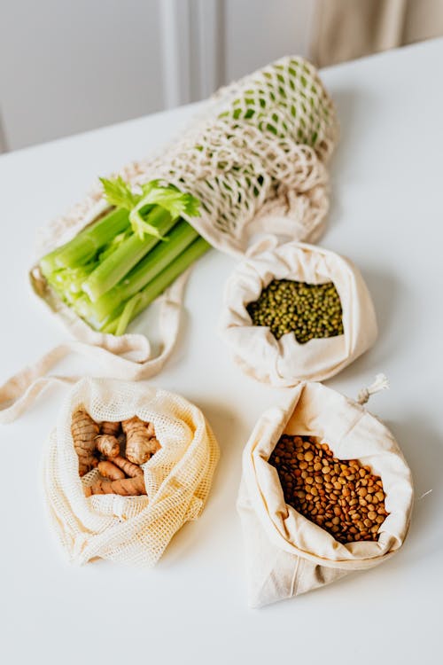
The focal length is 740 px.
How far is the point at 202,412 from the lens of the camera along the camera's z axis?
98cm

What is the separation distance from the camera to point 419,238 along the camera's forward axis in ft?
3.81

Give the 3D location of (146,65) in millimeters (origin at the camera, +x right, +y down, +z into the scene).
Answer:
(-196, -698, 1947)

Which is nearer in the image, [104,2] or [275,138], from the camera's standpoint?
[275,138]

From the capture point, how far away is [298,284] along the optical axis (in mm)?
1067

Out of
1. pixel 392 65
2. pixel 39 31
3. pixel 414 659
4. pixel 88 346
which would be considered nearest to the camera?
pixel 414 659

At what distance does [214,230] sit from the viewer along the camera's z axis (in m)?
1.13

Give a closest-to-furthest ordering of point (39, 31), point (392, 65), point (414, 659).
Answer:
1. point (414, 659)
2. point (392, 65)
3. point (39, 31)

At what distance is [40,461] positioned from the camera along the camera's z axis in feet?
3.10

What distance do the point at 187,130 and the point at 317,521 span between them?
2.41 ft

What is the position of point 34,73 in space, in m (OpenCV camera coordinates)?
(-0.45, -0.63, 1.81)

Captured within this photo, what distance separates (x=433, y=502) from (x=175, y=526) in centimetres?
31

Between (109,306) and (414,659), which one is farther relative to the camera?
(109,306)

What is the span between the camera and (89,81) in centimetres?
191

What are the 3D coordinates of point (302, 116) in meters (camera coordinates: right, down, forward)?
(0.13, -0.35, 1.23)

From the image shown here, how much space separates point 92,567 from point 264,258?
0.48 m

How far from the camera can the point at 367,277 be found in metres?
1.12

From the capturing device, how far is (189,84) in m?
2.05

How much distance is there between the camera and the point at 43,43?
5.77 feet

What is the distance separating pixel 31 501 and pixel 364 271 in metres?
0.58

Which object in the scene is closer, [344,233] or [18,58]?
[344,233]

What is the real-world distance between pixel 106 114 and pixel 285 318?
3.98ft

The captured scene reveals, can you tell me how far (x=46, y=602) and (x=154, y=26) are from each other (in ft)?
4.84
